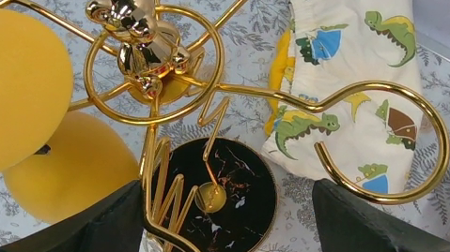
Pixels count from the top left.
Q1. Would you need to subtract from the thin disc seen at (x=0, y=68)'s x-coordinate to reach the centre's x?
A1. no

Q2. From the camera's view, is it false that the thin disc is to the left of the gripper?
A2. no

